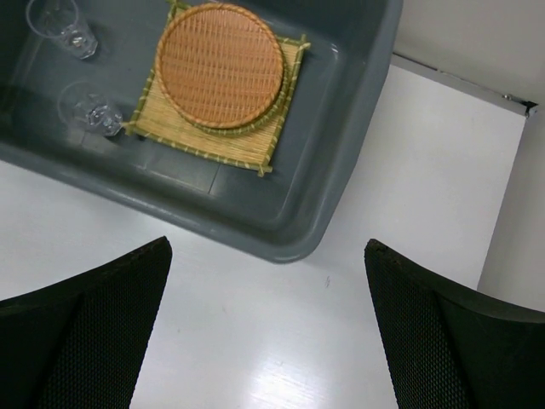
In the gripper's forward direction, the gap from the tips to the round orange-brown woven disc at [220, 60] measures 0.385 m.
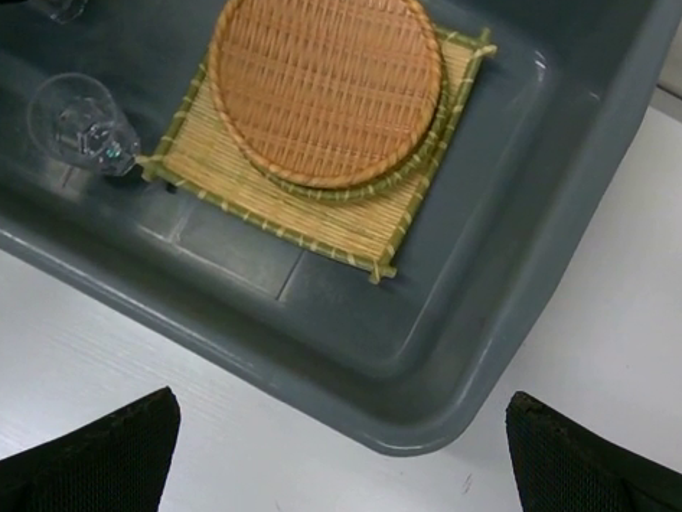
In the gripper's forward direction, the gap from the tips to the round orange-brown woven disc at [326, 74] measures 0.357 m.
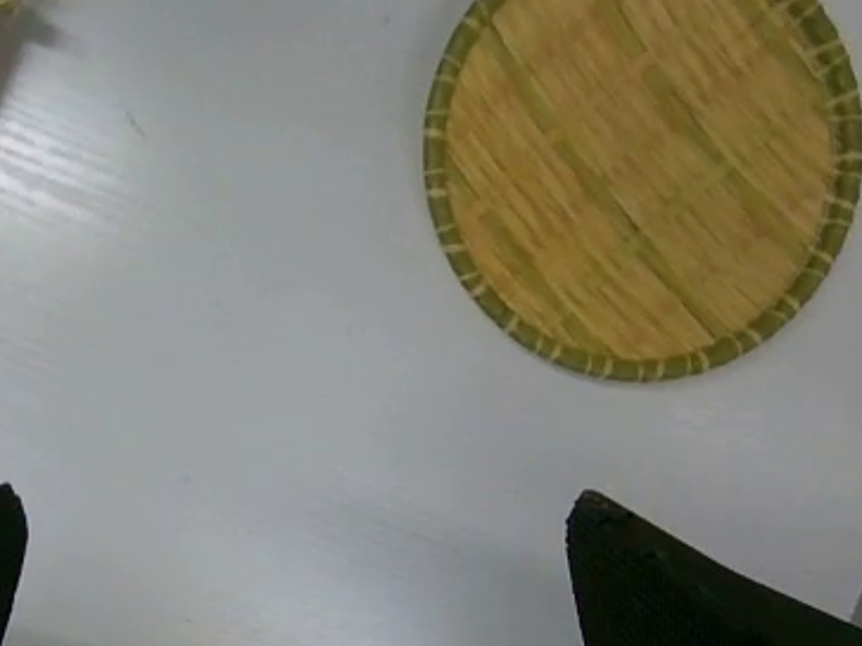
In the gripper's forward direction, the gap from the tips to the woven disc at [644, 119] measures 0.237 m.
